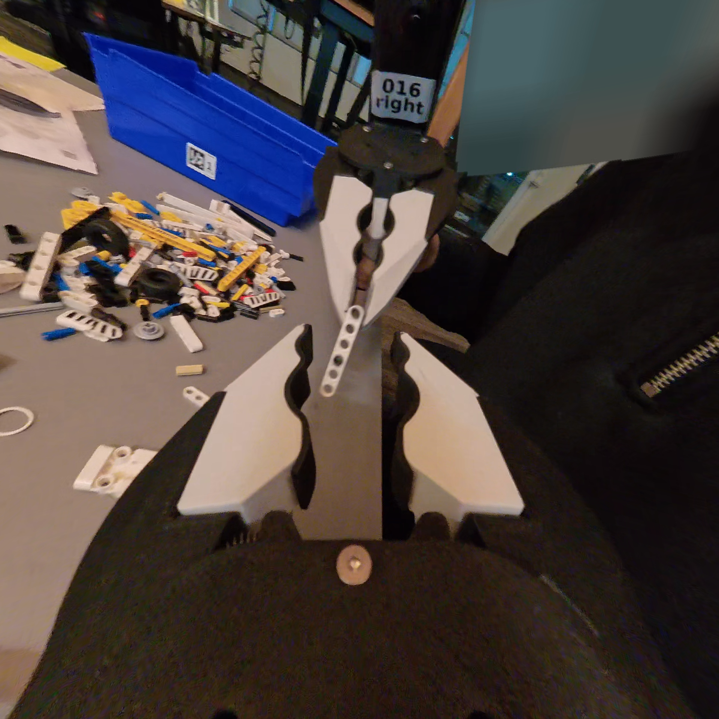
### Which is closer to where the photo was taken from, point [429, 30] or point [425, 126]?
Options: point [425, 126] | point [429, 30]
point [429, 30]

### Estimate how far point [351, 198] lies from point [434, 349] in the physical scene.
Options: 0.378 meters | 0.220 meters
0.220 meters

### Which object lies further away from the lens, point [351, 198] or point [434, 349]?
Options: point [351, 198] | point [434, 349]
point [434, 349]

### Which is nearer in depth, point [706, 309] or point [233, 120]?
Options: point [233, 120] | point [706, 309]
point [706, 309]

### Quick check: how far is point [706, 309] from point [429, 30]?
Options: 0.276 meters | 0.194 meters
0.194 meters

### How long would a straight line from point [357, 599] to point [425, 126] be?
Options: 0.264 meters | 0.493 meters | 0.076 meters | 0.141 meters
0.264 meters

